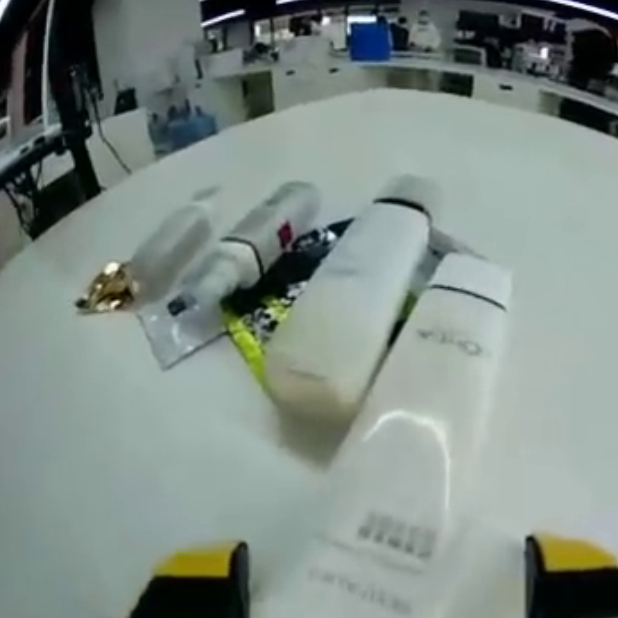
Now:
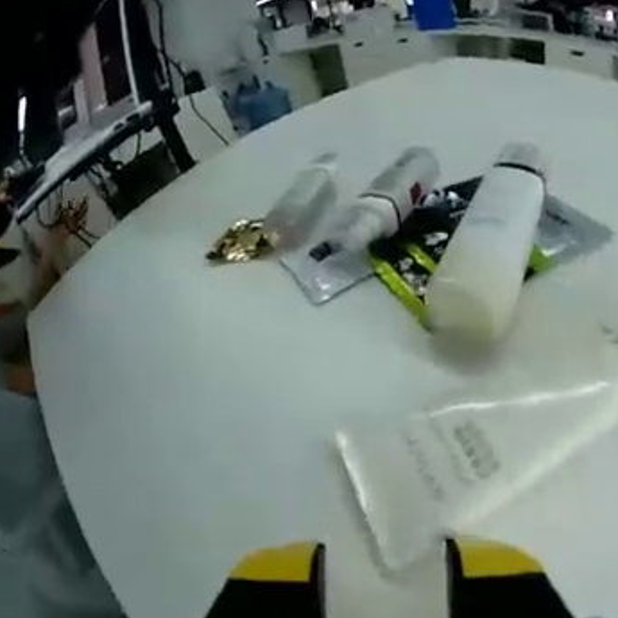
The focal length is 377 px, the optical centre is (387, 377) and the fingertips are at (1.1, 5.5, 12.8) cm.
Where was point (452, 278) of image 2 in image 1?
[290, 347]
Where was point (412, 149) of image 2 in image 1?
[290, 184]
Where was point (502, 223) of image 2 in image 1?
[364, 273]
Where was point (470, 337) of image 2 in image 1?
[315, 415]
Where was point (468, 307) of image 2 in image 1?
[308, 382]
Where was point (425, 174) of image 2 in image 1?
[299, 213]
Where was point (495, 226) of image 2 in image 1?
[353, 279]
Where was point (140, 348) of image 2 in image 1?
[8, 407]
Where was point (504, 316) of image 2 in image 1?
[355, 386]
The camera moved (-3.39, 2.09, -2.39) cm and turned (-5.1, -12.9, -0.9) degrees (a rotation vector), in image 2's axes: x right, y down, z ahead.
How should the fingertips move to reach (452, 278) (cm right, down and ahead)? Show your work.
Match in image 1: (290, 347)
Lens distortion: small
With the camera's turn undone = (290, 347) rotated by (5.1, 12.9, 0.9) degrees = (377, 313)
Shift in x = 377 - 452 = -75 px
Pixels from centre = 377 - 387 = -10 px
Depth = (focal length * move right - pixels from centre * move ahead) / shift = (377 * (-3.39) - (-10) * (-2.39)) / (-75) = (-1278.03 - 23.9) / (-75) = -1301.93 / (-75) = 17.4 cm
Right of the camera ~ 3.1 cm
Down from the camera ~ -4.7 cm
From the fingertips = (right, down, depth) - fingertips = (3.1, -4.7, 17.4) - (1.1, 5.5, 12.8) = (2.0, -10.2, 4.6) cm
Between the fingers? no
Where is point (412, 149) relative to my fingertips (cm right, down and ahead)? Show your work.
Match in image 1: (290, 184)
Lens distortion: too large to triangulate
Estimated depth ~ 25.6 cm
Right of the camera ~ 2.0 cm
Down from the camera ~ -17.9 cm
From the fingertips = (right, down, depth) - fingertips = (2.0, -17.9, 25.6) - (1.1, 5.5, 12.8) = (0.9, -23.4, 12.8) cm
Between the fingers? no
